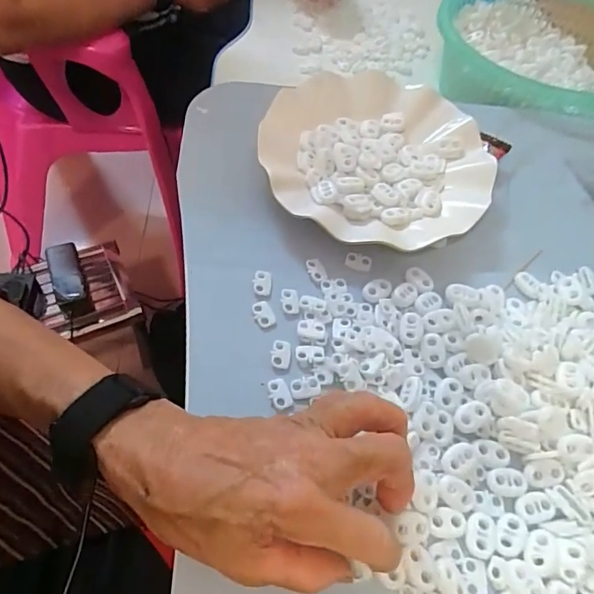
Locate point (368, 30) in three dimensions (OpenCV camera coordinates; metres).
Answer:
(0.094, -0.358, 0.645)

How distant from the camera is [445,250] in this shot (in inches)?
14.46

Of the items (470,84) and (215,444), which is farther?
(470,84)

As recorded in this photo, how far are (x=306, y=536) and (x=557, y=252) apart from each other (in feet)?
0.987

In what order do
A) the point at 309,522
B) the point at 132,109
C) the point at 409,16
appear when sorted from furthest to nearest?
the point at 132,109
the point at 409,16
the point at 309,522

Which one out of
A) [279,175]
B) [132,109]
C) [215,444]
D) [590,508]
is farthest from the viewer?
[132,109]

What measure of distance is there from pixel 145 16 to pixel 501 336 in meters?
0.707

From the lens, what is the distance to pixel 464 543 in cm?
26.4

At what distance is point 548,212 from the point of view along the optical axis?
16.01 inches

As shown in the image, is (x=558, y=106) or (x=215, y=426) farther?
(x=558, y=106)

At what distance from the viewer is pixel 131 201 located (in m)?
1.293

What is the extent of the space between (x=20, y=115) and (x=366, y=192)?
2.742 ft

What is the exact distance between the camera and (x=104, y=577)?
1.185 feet

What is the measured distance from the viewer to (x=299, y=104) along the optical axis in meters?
0.410

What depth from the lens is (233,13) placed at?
2.380 feet

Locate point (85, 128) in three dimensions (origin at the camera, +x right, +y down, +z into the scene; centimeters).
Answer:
(-38.1, -30.3, 82.9)

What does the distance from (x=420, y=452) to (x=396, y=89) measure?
1.014ft

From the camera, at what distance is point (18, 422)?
0.360 m

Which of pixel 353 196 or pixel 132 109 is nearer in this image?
pixel 353 196

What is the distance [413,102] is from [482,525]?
0.327m

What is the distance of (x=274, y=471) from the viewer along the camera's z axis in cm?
21.1

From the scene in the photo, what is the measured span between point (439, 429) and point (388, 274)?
109mm

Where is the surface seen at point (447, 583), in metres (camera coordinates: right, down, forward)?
(0.073, 0.141, 0.246)
